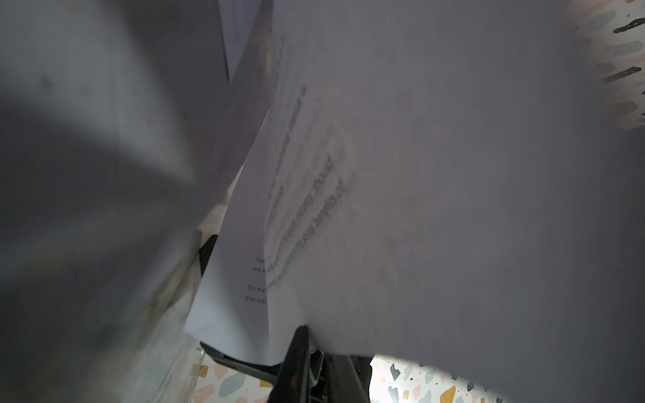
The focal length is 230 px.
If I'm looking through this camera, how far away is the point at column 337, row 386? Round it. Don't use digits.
Six centimetres
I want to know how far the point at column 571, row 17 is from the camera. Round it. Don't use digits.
Three centimetres
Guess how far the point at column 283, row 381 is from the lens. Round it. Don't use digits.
Six centimetres
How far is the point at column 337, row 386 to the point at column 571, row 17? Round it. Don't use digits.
Nine centimetres
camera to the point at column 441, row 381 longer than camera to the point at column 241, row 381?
Yep
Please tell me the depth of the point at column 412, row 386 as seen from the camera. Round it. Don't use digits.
Sixty-one centimetres
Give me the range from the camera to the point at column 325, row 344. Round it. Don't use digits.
Eight centimetres
